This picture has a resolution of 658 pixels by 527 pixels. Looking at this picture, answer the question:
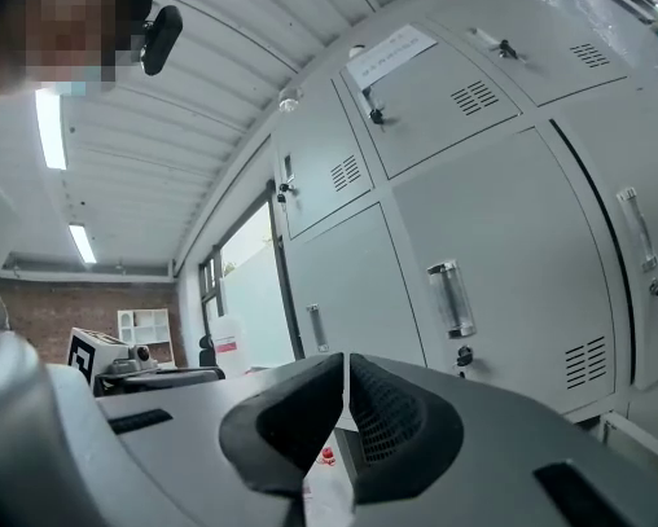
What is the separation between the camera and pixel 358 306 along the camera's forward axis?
364mm

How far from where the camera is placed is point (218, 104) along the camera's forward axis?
1233 millimetres

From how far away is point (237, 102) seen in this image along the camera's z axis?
4.190 feet

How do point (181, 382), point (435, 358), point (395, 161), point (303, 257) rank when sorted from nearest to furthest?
1. point (181, 382)
2. point (435, 358)
3. point (395, 161)
4. point (303, 257)

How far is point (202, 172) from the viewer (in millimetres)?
1882

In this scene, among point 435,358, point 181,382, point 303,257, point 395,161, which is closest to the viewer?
point 181,382

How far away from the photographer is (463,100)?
0.233 metres

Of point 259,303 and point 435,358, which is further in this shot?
point 259,303

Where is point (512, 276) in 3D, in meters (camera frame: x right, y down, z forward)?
(0.239, 0.018, 0.194)

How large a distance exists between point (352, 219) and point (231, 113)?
5.818 feet

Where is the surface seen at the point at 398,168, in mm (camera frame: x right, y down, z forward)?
(122, -171, 317)

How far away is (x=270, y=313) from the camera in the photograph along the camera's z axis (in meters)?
1.908

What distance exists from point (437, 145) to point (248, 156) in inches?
72.15

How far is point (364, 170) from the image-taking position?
0.365 metres

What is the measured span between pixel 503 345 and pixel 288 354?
1.788 m

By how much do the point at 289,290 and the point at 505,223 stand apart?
153.3cm

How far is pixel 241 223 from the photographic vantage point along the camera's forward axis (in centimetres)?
245.5

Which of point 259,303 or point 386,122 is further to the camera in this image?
point 259,303

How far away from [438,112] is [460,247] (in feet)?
0.821

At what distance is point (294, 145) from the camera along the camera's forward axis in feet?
1.732

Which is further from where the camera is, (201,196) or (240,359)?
(201,196)

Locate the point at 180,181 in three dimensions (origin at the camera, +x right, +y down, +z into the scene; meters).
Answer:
(-1.708, -0.919, 1.884)

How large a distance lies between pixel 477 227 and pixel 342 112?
0.412m
